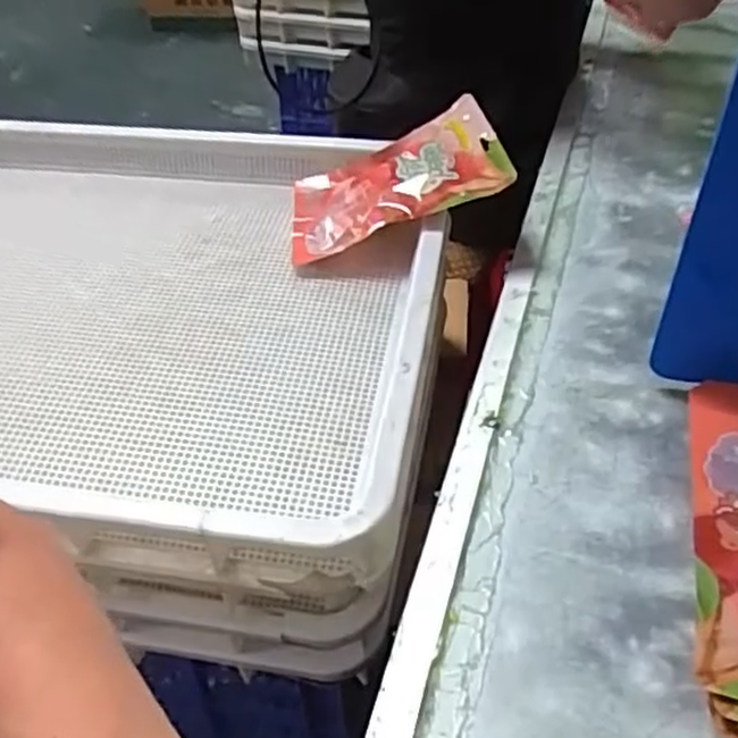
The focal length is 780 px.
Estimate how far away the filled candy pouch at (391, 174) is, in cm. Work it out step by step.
Edge pixels: (291, 250), (500, 141)
Real size ≈ 22.7 cm
Apparent size = √((500 - 291)² + (250 - 141)²) = 236 px
Depth = focal length × real size / apparent size = 780 × 22.7 / 236 = 75.0 cm
